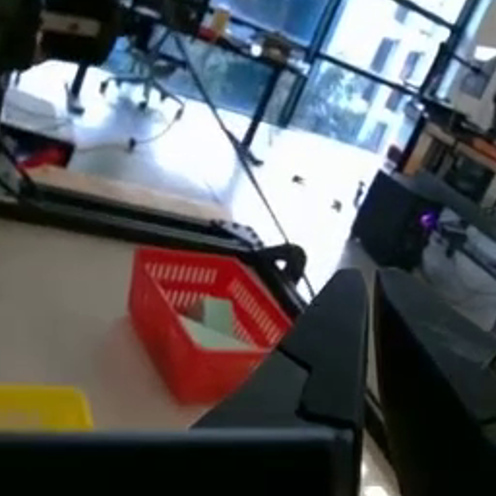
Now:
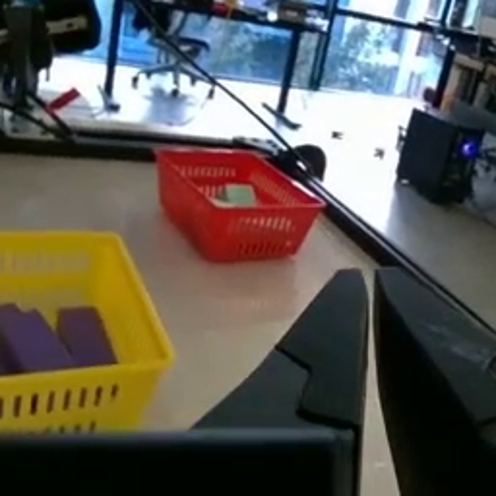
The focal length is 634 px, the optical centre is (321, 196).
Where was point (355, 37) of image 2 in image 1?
[329, 79]
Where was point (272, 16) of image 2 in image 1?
[255, 50]
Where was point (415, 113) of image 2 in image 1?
[380, 175]
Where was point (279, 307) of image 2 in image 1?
hidden
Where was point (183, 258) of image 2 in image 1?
[145, 390]
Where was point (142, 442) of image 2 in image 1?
on the gripper
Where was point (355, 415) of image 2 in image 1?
on the gripper
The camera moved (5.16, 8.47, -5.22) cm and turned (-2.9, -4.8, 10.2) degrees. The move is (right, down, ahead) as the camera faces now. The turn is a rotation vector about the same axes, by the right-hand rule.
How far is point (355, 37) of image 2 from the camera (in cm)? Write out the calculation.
In image 1: (329, 79)
Lens distortion: small
Corrected for the turn = (329, 79) rotated by (2.9, 4.8, -10.2) degrees = (358, 41)
Shift in y = 41 − 37 = 4 px, too small to triangulate
Depth ≈ 481.8 cm
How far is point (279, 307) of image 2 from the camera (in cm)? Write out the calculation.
In image 1: hidden, so can't triangulate
Depth ≈ 48.9 cm
